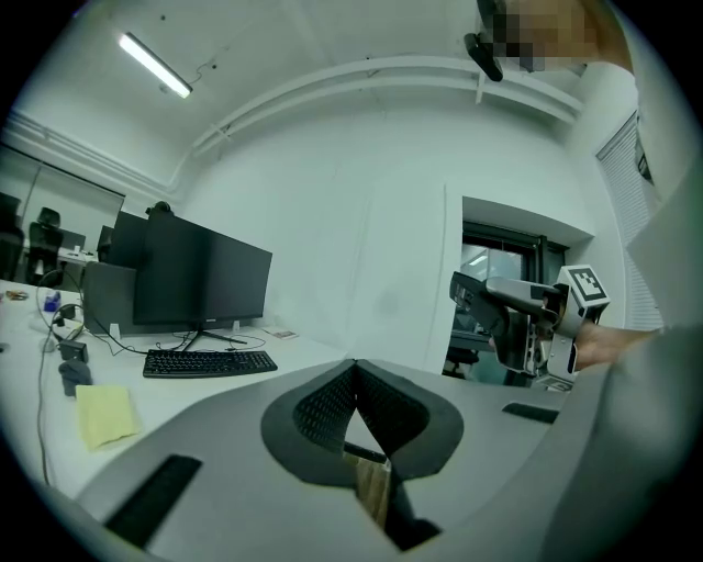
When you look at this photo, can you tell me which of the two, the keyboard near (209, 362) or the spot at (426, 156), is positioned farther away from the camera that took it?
spot at (426, 156)

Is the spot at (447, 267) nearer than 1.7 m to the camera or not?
Yes.

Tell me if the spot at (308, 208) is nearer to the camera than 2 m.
Yes.

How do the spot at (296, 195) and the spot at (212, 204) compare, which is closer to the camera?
spot at (296, 195)

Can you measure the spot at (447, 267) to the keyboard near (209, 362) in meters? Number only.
1.117

